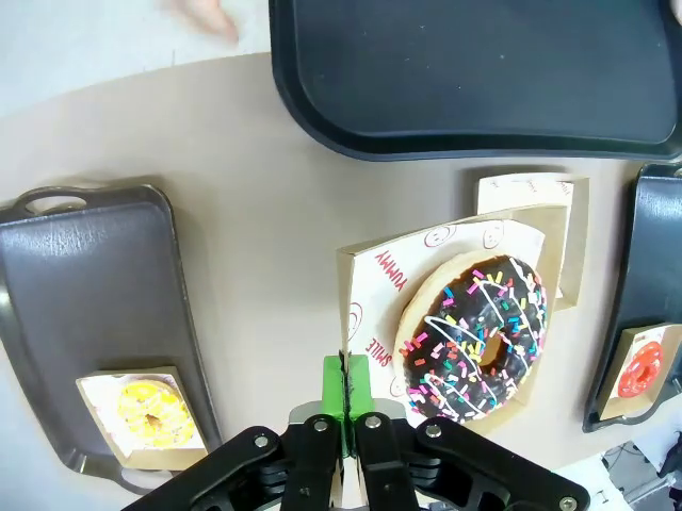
[request] What is the direct line distance between the yellow donut at pixel (155, 411) and the dark chocolate sprinkled donut at pixel (474, 335)? Answer in cm. Return JSON.
[reply] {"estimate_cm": 35.6}
[request] When you look at this picture and think about how far things are from the camera, which would you say is nearer, the dark chocolate sprinkled donut at pixel (474, 335) or the yellow donut at pixel (155, 411)? Return JSON.
[reply] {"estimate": "dark chocolate sprinkled donut"}
[request] Quick one: depth of pixel (586, 265)? Answer in cm. Return JSON.
[reply] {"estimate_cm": 38.6}
[request] What margin of depth does pixel (236, 284) have over pixel (344, 59)? Answer in cm. Return JSON.
[reply] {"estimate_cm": 6.2}
[request] which is nearer, pixel (453, 319) or pixel (108, 42)
Return JSON.
[reply] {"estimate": "pixel (453, 319)"}
[request] I need the depth offset of pixel (113, 424) relative to pixel (370, 277), please. Answer in cm. Return JSON.
[reply] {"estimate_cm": 22.4}
